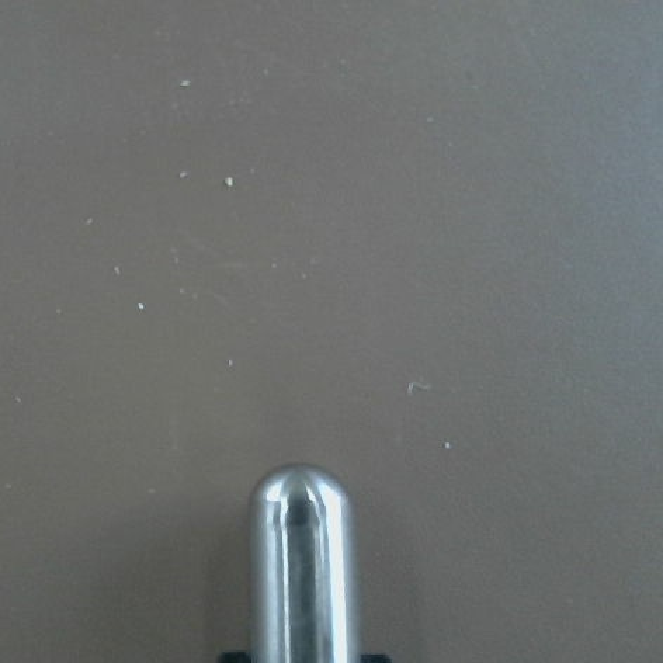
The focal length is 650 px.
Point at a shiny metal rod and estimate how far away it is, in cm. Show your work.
Position in the image: (304, 565)
Endpoints: (252, 570), (353, 569)
Span in the image = √((353 − 252)² + (570 − 569)²) = 101 px
Physical span ≈ 2.5 cm
Depth = focal length × physical span ÷ span in the image = 650 × 2.5 ÷ 101 = 16.1 cm
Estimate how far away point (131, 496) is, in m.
0.17
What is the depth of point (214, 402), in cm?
17.0
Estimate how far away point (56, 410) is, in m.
0.17
